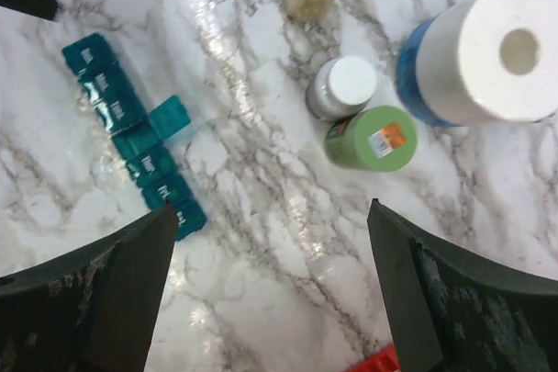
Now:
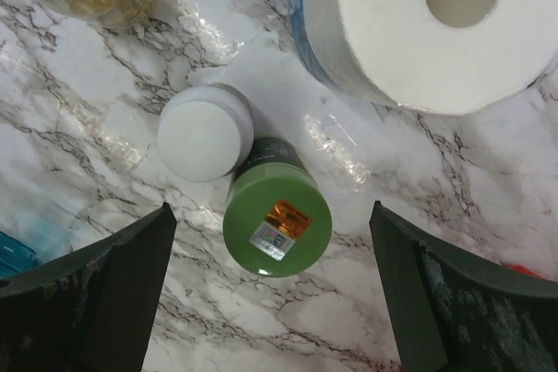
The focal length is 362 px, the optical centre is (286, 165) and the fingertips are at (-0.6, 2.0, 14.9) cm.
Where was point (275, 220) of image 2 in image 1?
[386, 133]
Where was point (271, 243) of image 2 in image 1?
[378, 146]
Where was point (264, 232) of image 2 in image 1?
[377, 137]
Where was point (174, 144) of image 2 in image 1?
[339, 75]
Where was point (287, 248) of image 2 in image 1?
[385, 153]
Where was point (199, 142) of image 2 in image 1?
[353, 80]
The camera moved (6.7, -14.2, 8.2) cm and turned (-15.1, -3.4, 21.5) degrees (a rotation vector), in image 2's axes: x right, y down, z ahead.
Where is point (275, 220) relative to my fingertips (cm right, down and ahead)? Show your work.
In image 1: (386, 133)
Lens distortion: small
Without the rotation = (386, 133) rotated by (15.1, 3.4, -21.5) degrees = (378, -10)
Disparity in y = -10 - 220 = -230 px
Pixels from centre = -10 - 165 = -175 px
Depth = (focal length × move down - pixels from centre × move ahead) / disparity = (362 × (-14.2) - (-175) × 8.2) / (-230) = (-5140.4 - (-1435)) / (-230) = -3705.4 / (-230) = 16.1 cm
Right of the camera = (x - centre x) × depth / focal length = (275 - 286) × 16.1 / 362 = -0.5 cm
Down from the camera = (y - centre y) × depth / focal length = (220 - 165) × 16.1 / 362 = 2.4 cm
From the fingertips = (right, down, depth) - fingertips = (-0.5, 2.4, 16.1) - (-0.6, 2.0, 14.9) = (0.1, 0.4, 1.2) cm
Would closing now pinch that exact spot? maybe
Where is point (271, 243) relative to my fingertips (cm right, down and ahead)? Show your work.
In image 1: (378, 146)
Lens distortion: small
Without the rotation = (378, 146) rotated by (15.1, 3.4, -21.5) degrees = (374, 7)
Disparity in y = 7 - 243 = -236 px
Pixels from centre = 7 - 165 = -158 px
Depth = (focal length × move down - pixels from centre × move ahead) / disparity = (362 × (-14.2) - (-158) × 8.2) / (-236) = (-5140.4 - (-1295.6)) / (-236) = -3844.8 / (-236) = 16.3 cm
Right of the camera = (x - centre x) × depth / focal length = (271 - 286) × 16.3 / 362 = -0.7 cm
Down from the camera = (y - centre y) × depth / focal length = (243 - 165) × 16.3 / 362 = 3.5 cm
From the fingertips = (right, down, depth) - fingertips = (-0.7, 3.5, 16.3) - (-0.6, 2.0, 14.9) = (-0.1, 1.5, 1.4) cm
Would closing now pinch that exact spot? no
